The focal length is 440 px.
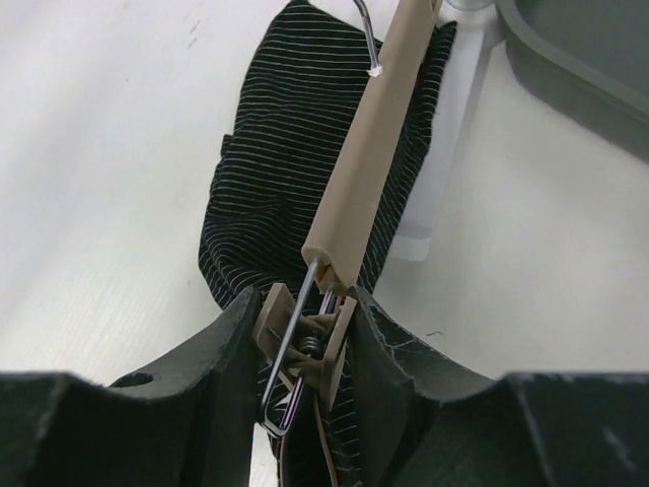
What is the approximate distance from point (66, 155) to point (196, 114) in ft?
0.39

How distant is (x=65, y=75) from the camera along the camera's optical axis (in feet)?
1.24

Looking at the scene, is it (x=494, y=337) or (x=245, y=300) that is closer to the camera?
(x=245, y=300)

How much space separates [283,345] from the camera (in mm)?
126

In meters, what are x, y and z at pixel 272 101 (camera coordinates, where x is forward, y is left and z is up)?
(0.296, 0.036, 0.096)

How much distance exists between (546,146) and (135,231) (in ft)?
0.95

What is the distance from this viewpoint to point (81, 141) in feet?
1.16

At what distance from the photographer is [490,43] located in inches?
11.68

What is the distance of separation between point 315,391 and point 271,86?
9.14 inches

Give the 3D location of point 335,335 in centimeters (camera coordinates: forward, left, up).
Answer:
(13.0, -0.3, -2.7)

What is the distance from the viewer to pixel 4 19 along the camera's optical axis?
412 millimetres

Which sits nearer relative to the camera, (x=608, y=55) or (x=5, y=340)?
(x=608, y=55)

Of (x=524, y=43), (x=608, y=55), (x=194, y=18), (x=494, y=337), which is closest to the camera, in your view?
(x=524, y=43)

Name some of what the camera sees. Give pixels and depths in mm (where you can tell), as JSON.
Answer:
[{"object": "hanger", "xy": [362, 172]}, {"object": "clip", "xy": [311, 351], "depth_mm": 132}]

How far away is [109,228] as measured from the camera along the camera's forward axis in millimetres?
327

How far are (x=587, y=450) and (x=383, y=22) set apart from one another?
0.35m

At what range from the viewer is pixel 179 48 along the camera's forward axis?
35.9cm

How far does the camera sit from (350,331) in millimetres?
102
